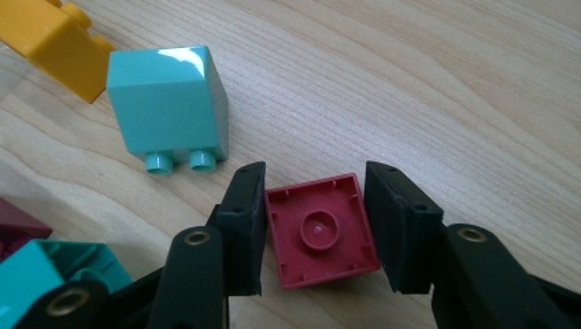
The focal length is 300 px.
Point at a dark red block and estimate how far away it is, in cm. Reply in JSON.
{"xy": [321, 237], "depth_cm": 8.4}
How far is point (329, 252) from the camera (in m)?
0.084
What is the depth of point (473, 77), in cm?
12.7
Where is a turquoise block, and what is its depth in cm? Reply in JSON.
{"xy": [169, 96], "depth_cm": 9.3}
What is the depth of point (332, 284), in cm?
10.3
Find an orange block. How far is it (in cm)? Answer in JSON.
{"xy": [51, 41], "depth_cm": 9.9}
